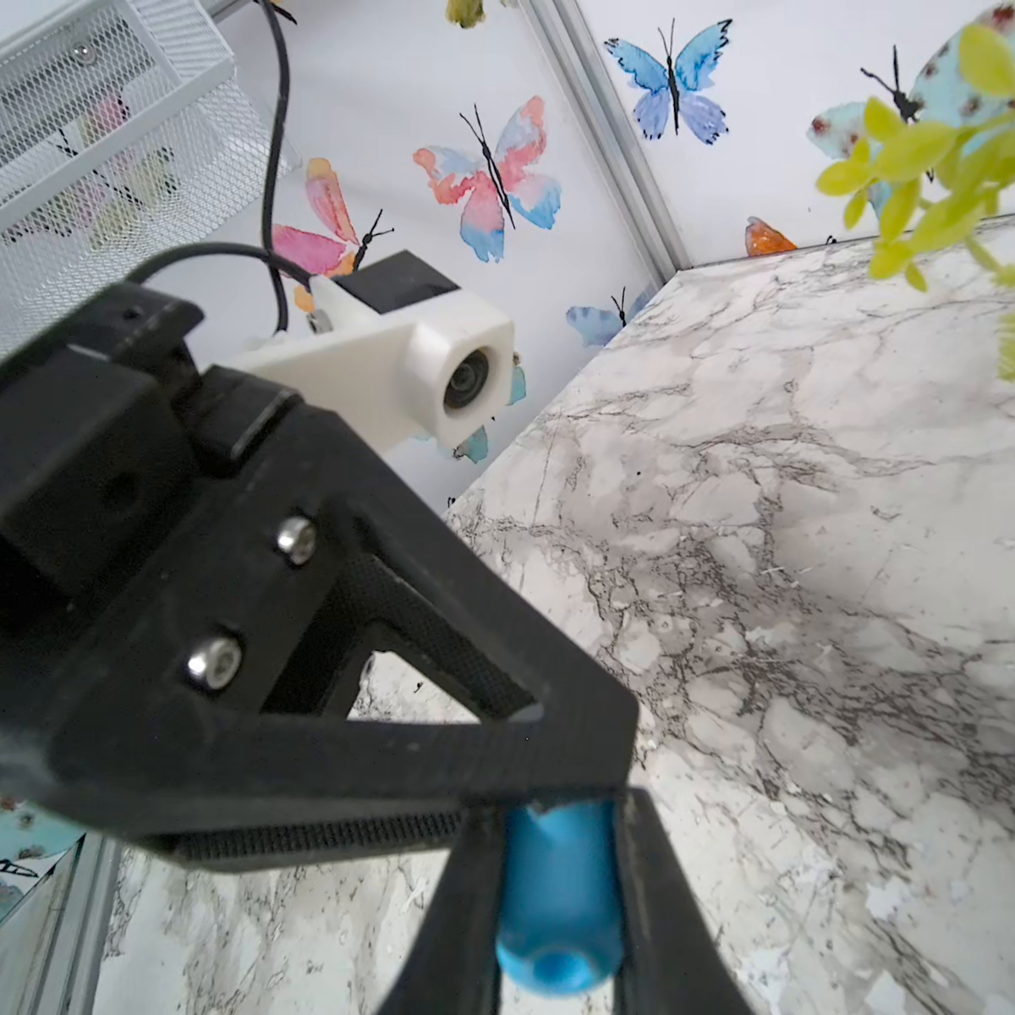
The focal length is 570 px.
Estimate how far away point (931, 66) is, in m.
0.36
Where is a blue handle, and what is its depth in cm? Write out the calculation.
Position in the image: (554, 897)
Edges: (502, 899), (621, 899)
Size in the image = 621 - 502 = 119 px
True size ~ 1.6 cm
Depth = focal length * true size / size in the image = 570 * 1.6 / 119 = 7.7 cm
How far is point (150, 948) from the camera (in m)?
0.35
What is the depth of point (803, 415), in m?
0.34
